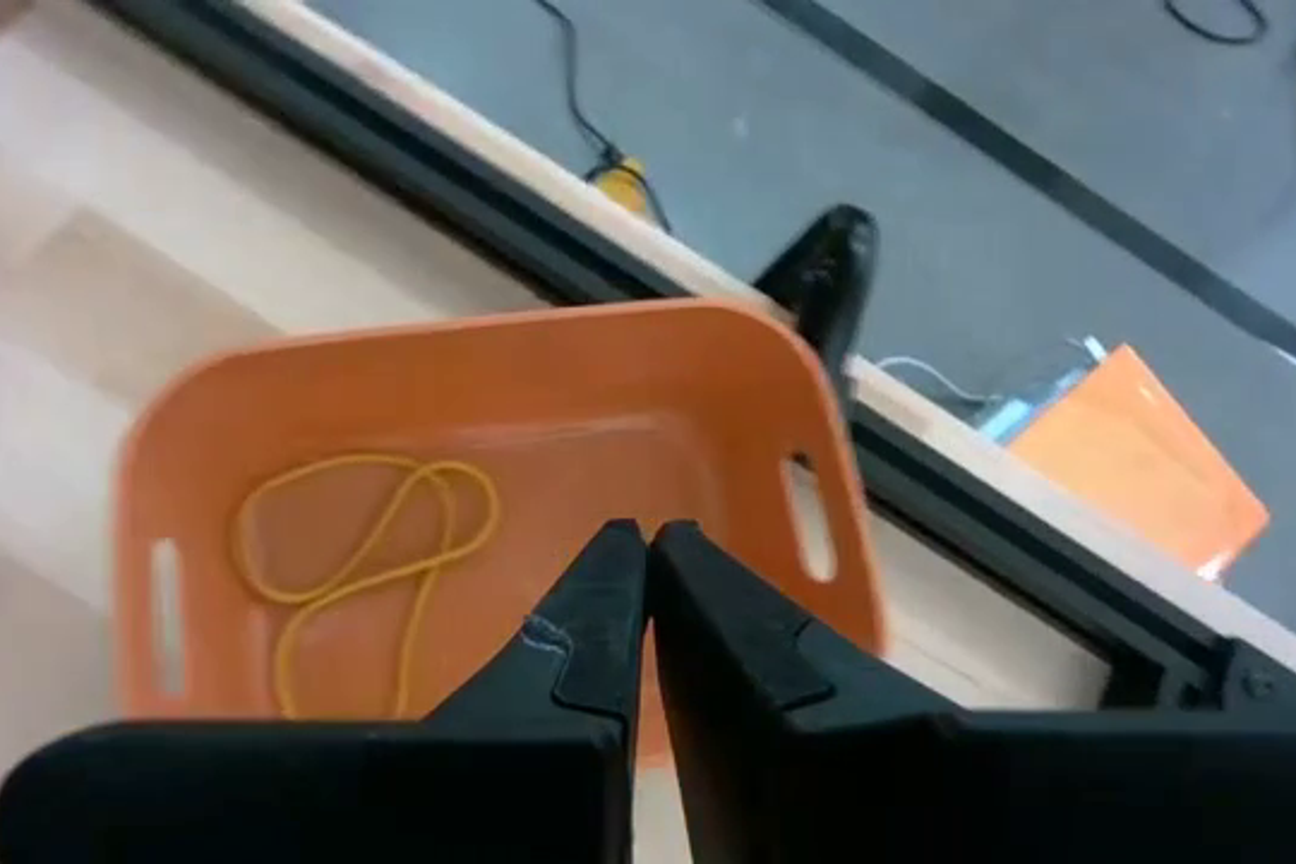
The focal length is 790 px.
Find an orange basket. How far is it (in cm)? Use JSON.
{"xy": [519, 409], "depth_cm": 21.6}
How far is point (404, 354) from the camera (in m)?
0.17
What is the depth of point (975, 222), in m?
1.37
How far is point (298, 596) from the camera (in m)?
0.20
